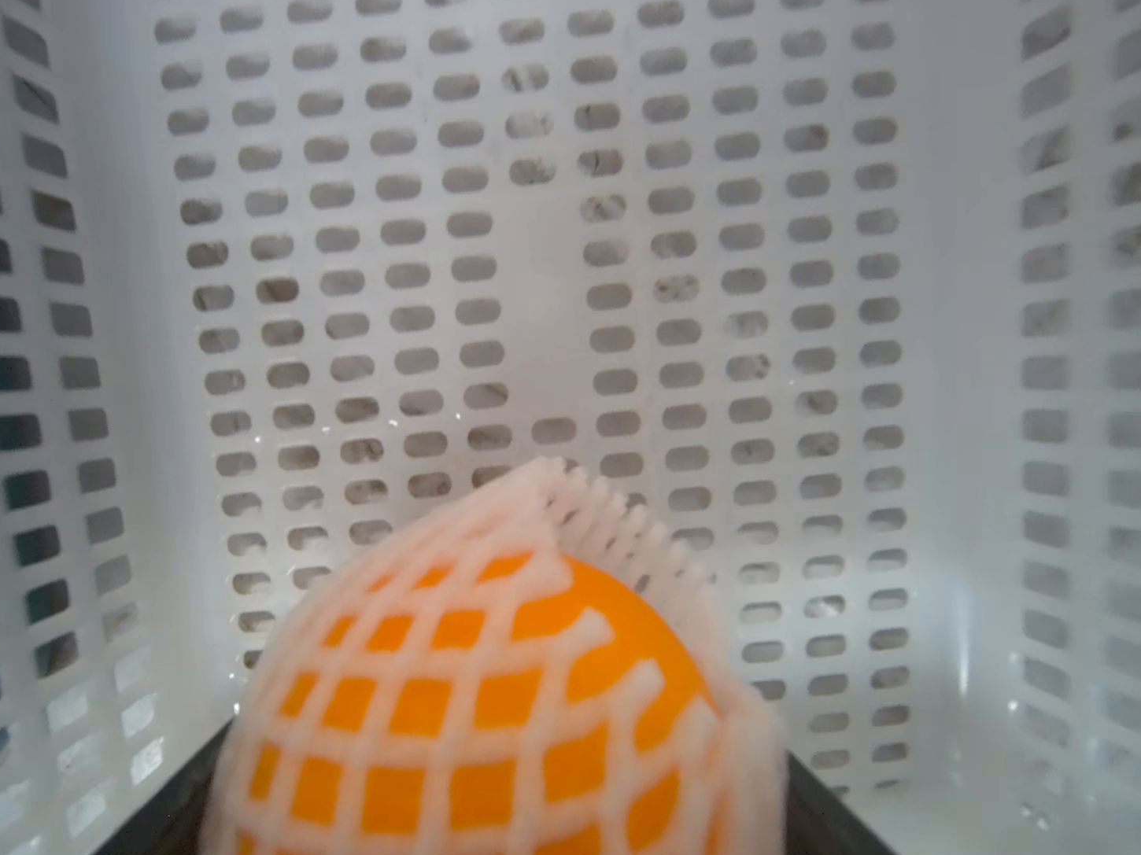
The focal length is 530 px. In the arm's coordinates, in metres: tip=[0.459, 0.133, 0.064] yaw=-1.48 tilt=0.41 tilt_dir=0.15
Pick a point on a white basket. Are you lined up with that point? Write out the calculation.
White basket: pixel (207, 257)
Where the gripper would land: (499, 645)
Offset right in the picture ≈ -0.071 m
Offset up in the picture ≈ 0.089 m
Picture right, in the arm's axes = (cos(yaw), sin(yaw)) = (cos(-1.48), sin(-1.48)) = (0.091, -0.996)
Picture up, in the arm's axes = (-sin(yaw), cos(yaw)) = (0.996, 0.091)
Move = offset right × picture right + offset up × picture up = -0.071 × (0.091, -0.996) + 0.089 × (0.996, 0.091) = (0.082, 0.079) m
Goal = tip + move = (0.459, 0.133) + (0.082, 0.079) = (0.541, 0.212) m
Length of the move = √(0.082² + 0.079²) = 0.114 m
Lined up (within 0.02 m)? 0.114 ≥ 0.02, so no
